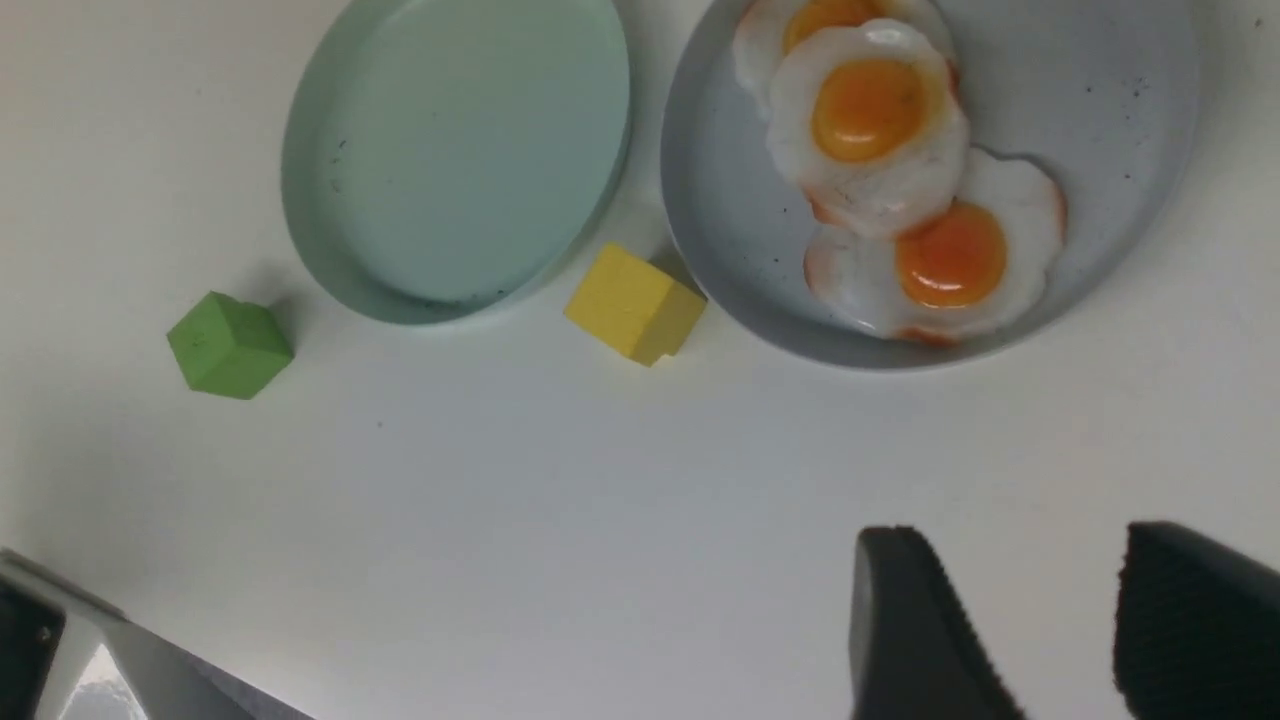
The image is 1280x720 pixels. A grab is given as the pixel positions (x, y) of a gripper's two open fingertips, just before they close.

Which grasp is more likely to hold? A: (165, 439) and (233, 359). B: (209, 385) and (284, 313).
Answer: B

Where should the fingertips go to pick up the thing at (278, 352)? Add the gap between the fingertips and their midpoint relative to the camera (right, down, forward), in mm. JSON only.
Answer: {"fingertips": [[205, 411], [297, 302]], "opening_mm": 75, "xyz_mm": [-200, -9, 446]}

